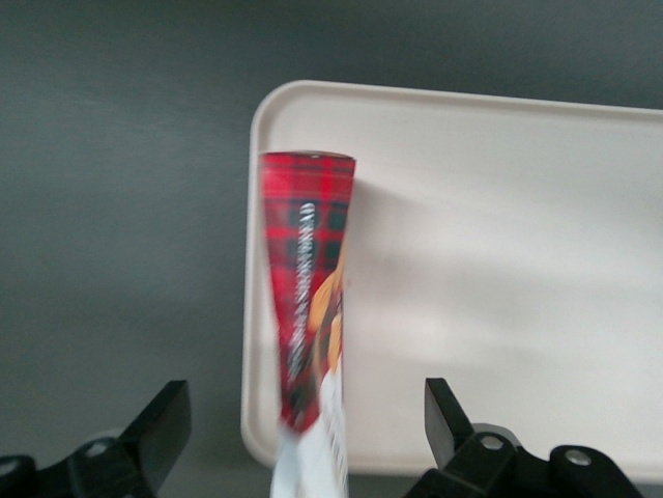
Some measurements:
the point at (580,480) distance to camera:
0.09m
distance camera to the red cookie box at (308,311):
0.17m
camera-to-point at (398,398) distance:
0.29m
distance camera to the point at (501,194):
0.27m
